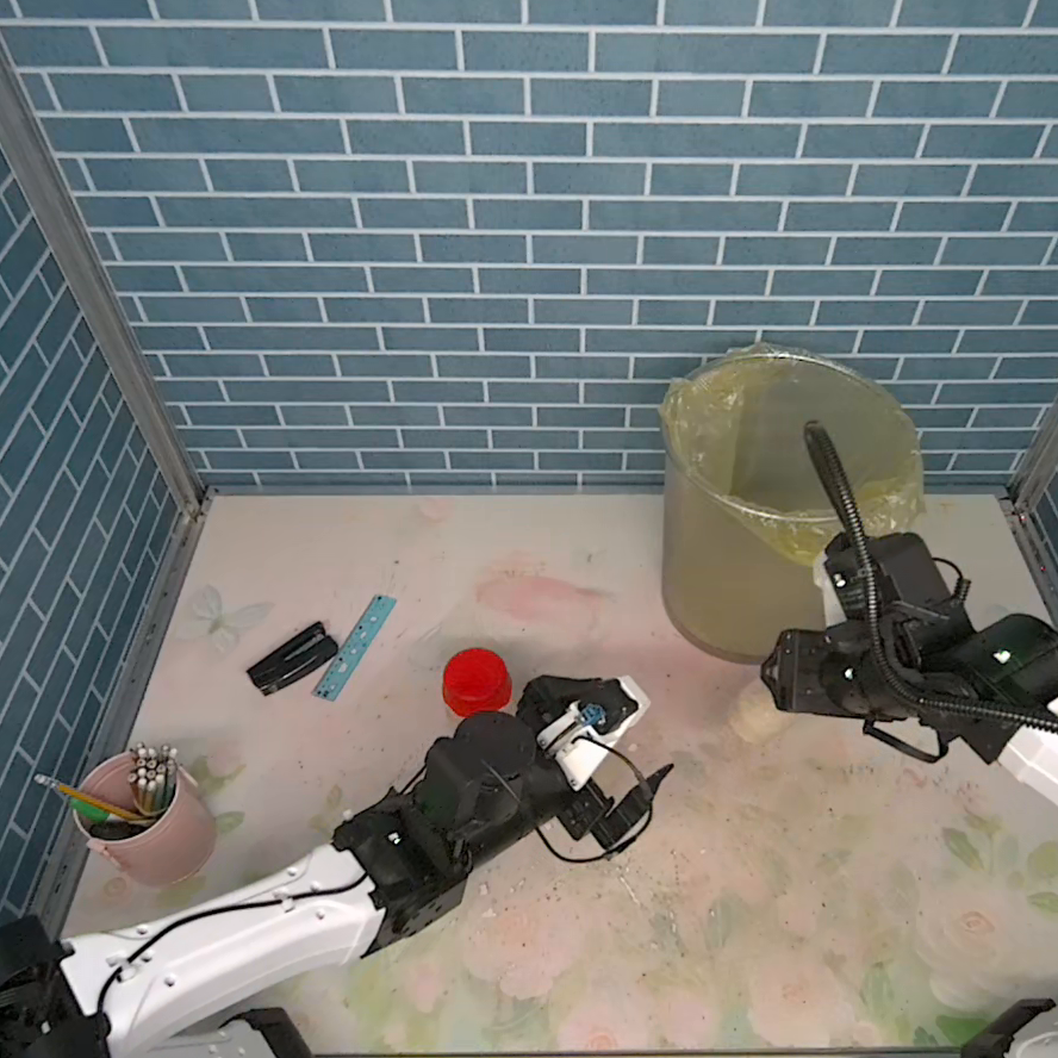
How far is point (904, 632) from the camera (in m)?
0.567
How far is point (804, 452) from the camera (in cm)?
62.0
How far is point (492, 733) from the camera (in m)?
0.605
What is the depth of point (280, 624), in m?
1.088
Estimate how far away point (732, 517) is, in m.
0.848
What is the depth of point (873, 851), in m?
0.914
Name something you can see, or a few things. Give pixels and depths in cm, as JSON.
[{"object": "teal ruler", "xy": [360, 641], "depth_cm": 107.4}, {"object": "black stapler", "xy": [306, 651], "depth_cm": 103.0}]
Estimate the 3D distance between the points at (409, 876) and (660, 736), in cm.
45.8
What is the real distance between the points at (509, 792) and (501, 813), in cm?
2.2
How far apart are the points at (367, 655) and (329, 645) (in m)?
0.047
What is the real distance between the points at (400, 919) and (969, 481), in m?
1.050
